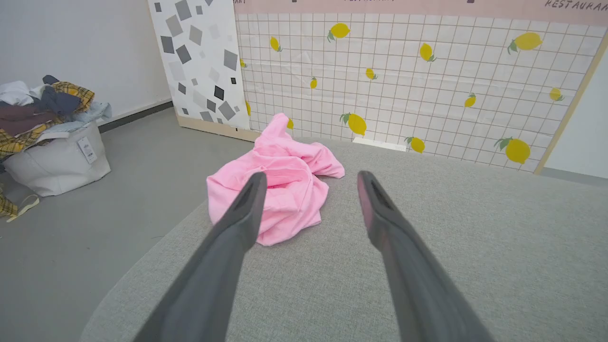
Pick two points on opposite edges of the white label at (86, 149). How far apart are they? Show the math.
Actual span ~ 10.3 cm
Edges: (81, 138), (92, 161)
Span in pixels = sqrt((92 - 81)**2 + (161 - 138)**2) = 25 px
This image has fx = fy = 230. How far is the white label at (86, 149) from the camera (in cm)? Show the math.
Distance = focal length * actual span / span in pixels = 230 * 10.3 / 25 = 94.8 cm
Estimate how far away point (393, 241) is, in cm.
7.8
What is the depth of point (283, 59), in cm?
98.0
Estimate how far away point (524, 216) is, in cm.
30.1
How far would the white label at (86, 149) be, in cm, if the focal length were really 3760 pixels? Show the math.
Distance = focal length * actual span / span in pixels = 3760 * 10.3 / 25 = 1549.1 cm
